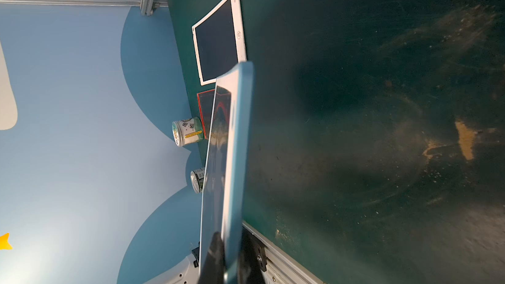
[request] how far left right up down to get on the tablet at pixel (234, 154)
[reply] Right: 0.3 cm; up: 4.6 cm
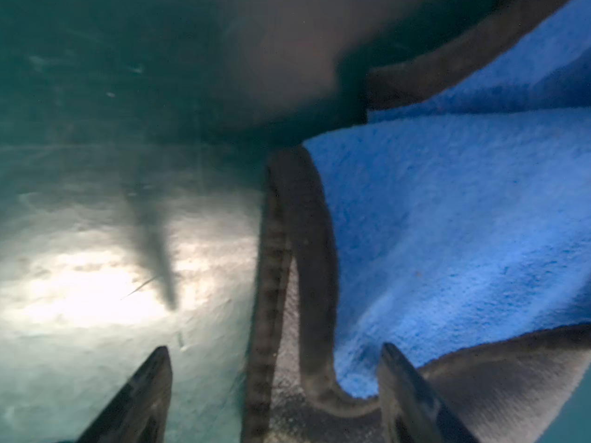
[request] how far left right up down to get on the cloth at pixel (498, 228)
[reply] Right: 7.1 cm; up: 3.5 cm
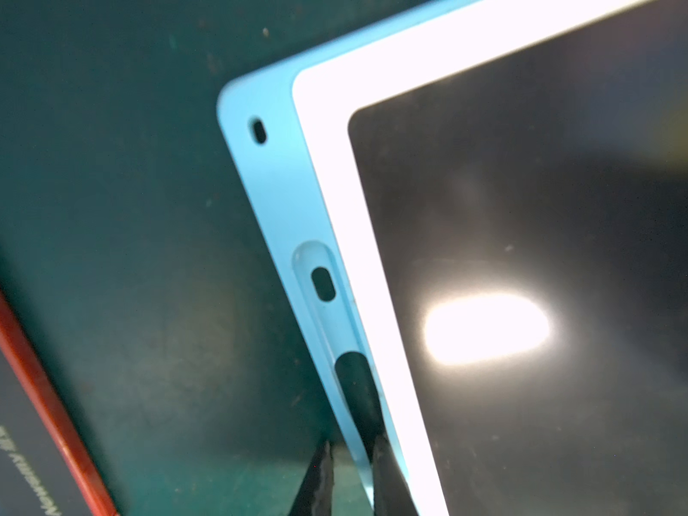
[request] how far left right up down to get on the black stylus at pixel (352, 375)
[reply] Left: 0.0 cm; up: 2.6 cm
